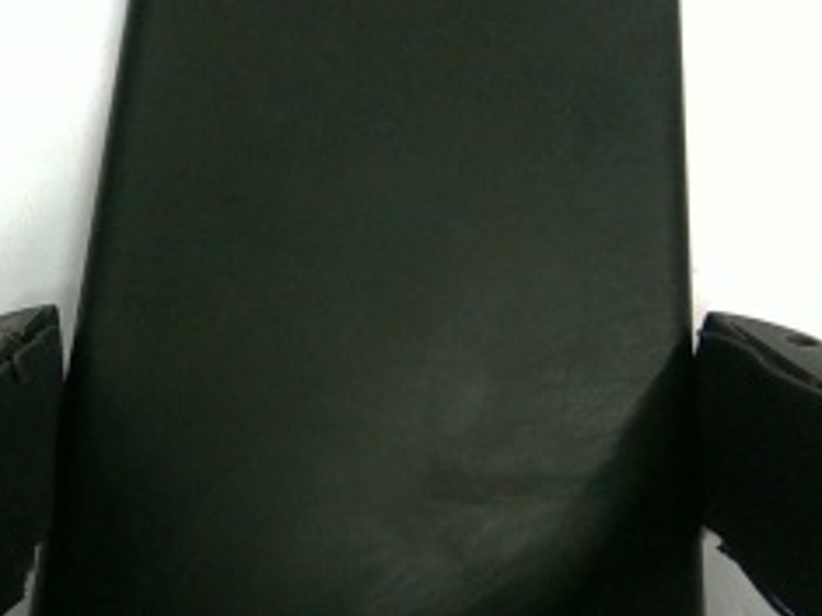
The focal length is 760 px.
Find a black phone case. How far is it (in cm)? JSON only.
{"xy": [369, 561], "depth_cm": 7.9}
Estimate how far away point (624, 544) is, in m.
0.08
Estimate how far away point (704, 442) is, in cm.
8.1
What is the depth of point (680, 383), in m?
0.08
